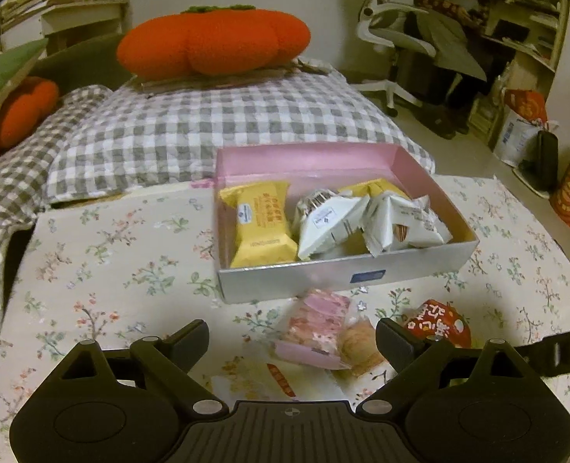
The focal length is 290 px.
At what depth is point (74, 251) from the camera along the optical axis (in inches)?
10.27

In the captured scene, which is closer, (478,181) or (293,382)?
(293,382)

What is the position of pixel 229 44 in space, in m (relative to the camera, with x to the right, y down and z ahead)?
(-0.084, -0.279, 0.359)

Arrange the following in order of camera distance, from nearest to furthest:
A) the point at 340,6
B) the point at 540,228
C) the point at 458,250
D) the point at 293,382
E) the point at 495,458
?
the point at 495,458 < the point at 293,382 < the point at 458,250 < the point at 540,228 < the point at 340,6

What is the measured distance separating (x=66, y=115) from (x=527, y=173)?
195.4 centimetres

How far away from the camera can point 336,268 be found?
0.741ft

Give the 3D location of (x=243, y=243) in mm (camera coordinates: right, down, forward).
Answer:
(-34, 10, 239)

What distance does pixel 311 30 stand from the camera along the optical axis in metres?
1.71

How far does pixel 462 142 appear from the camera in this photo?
1399 mm

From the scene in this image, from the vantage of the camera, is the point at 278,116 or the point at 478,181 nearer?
the point at 278,116

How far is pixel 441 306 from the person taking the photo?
19.5 cm

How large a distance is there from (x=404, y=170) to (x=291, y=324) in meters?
0.29

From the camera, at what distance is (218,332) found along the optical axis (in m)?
0.22

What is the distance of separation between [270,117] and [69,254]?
0.995ft

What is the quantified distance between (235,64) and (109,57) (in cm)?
40.0

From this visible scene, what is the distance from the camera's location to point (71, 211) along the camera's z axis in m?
0.30

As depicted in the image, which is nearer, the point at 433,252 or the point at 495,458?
the point at 495,458

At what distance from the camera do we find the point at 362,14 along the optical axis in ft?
4.12

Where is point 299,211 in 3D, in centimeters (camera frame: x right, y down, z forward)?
(1.3, -1.7, 25.4)

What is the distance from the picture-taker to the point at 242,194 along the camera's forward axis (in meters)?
0.27

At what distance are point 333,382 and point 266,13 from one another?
55.3cm

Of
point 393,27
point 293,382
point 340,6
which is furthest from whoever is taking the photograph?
point 340,6

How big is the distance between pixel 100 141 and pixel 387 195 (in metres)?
0.36
